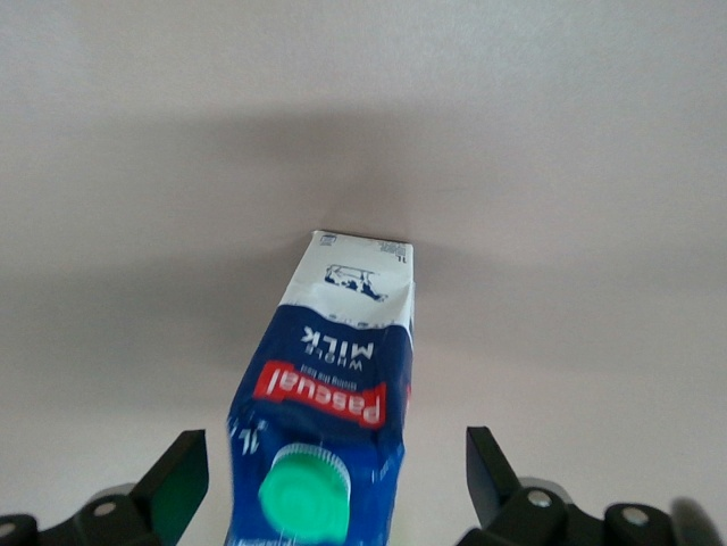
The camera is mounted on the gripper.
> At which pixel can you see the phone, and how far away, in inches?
no phone visible
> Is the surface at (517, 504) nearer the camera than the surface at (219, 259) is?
yes
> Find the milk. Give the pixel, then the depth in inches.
(341, 375), 7.8 in
